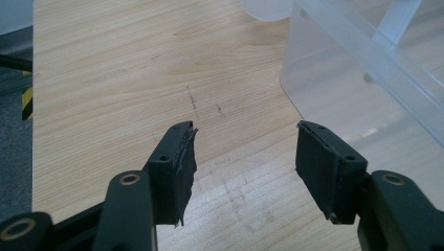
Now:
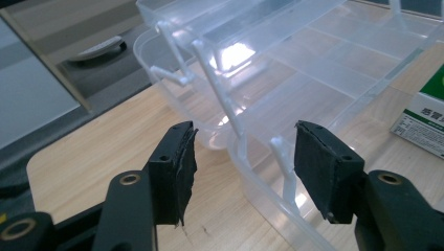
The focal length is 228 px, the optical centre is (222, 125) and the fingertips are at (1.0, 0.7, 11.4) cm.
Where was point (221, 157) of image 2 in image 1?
[262, 39]
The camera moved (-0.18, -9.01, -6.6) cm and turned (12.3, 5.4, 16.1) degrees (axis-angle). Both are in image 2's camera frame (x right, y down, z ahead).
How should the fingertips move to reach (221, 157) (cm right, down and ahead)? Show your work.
Same point in image 1: (262, 39)
Lens distortion: small
Without the rotation = (262, 39) rotated by (-12.3, -5.4, -16.1) degrees = (222, 87)
Disparity in y = 87 - 157 = -70 px
Pixels from centre = 87 - 125 = -38 px
Depth = (focal length * move down - pixels from centre * move ahead) / disparity = (228 * (-9.01) - (-38) * (-6.6)) / (-70) = (-2054.28 - 250.8) / (-70) = -2305.08 / (-70) = 32.9 cm
Right of the camera = (x - centre x) * depth / focal length = (221 - 222) * 32.9 / 228 = -0.1 cm
Down from the camera = (y - centre y) * depth / focal length = (157 - 125) * 32.9 / 228 = 4.6 cm
Offset = (right, down, depth) - fingertips = (-0.1, 4.6, 32.9) - (1.0, 0.7, 11.4) = (-1.1, 3.9, 21.5) cm
Would the fingertips close on that exact spot? no
